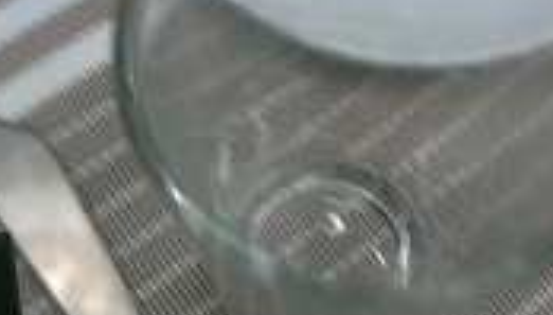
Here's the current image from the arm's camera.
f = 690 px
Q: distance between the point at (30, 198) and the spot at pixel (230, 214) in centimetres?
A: 5.3 cm
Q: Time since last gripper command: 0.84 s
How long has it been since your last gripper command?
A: 0.84 s
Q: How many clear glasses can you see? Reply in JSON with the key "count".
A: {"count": 1}
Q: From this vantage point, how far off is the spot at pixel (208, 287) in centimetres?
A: 17.9 cm
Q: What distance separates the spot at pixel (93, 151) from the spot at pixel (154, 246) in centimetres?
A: 3.3 cm
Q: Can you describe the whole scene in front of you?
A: A clear, empty-looking glass fills much of the view, and the striped brown and white woven surface shows through it. The curved edge of a pale, plate-like object is at the top. A flat, shiny metal piece lies at the left, with something black at the bottom left edge.
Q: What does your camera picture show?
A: It shows a clear glass seen from above on a striped woven mat, with a pale round dish edge and a flat metal object nearby.
